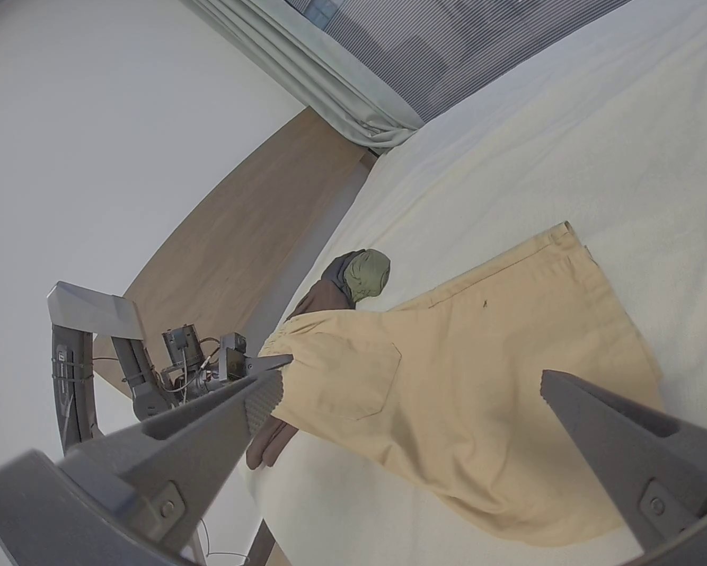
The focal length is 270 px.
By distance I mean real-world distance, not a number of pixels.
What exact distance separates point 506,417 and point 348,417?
17.4 cm

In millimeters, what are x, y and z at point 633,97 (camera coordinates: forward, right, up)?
(215, 414, 269)

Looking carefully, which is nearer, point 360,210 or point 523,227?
point 523,227

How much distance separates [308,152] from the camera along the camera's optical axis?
3.950 ft

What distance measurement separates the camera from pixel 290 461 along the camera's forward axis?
1.503ft

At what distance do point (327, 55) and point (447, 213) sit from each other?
1057 mm

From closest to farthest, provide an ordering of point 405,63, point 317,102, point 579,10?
1. point 579,10
2. point 405,63
3. point 317,102

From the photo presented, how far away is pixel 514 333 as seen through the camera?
0.777ft

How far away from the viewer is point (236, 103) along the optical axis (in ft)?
3.61

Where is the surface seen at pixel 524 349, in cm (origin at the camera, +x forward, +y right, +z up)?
(22.4, 15.5, -6.7)

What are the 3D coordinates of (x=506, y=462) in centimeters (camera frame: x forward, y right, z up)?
(18.1, 11.3, -15.0)

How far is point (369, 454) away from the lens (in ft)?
0.90

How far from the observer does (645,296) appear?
148 mm

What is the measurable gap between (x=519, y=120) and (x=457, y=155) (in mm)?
188

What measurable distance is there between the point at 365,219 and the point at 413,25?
91.2 centimetres

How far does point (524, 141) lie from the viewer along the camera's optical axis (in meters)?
0.41

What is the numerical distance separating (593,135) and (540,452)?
16.40 inches

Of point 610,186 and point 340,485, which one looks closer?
point 610,186

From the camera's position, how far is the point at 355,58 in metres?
1.01

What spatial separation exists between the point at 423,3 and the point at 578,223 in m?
1.20

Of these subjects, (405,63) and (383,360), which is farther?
(405,63)

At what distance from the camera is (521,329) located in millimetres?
233

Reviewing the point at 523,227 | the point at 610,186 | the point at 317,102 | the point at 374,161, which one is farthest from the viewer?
the point at 374,161
